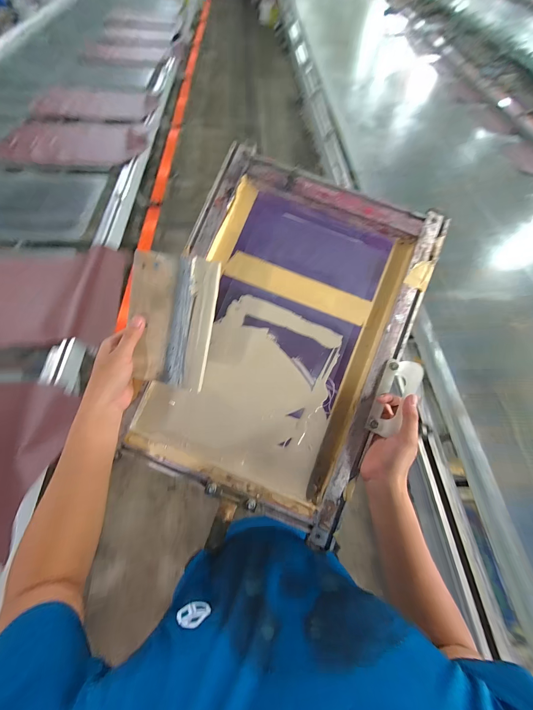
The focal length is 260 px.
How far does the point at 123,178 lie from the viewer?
114.4 centimetres

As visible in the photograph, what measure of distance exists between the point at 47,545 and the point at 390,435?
1.489 feet

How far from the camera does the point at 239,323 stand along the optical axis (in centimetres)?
45.2

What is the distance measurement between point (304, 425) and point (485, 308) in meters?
0.852

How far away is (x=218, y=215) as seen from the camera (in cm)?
44.3

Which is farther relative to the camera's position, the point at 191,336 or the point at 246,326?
the point at 246,326

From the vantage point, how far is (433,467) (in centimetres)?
67.8

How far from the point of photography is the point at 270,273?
0.461 m

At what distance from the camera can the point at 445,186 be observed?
141.6 centimetres

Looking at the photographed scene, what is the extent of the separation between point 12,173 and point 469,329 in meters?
2.090

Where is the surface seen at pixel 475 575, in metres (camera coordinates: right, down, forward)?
(0.461, 0.488, 0.571)

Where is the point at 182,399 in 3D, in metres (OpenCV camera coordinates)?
(-0.142, 0.074, 0.435)

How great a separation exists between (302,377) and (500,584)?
683mm

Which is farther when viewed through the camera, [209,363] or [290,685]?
[209,363]

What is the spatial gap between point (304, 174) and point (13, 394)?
0.986 meters

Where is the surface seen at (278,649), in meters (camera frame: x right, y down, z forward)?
(0.009, 0.232, 0.205)

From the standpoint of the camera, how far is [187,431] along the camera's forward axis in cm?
42.9

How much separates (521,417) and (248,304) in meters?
0.867

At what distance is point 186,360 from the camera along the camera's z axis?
0.374 metres

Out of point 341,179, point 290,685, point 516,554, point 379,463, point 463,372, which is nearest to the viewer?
point 290,685

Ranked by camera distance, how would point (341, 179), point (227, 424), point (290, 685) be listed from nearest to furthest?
point (290, 685), point (227, 424), point (341, 179)

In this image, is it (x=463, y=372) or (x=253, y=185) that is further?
(x=463, y=372)

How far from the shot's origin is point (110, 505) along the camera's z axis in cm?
117.0
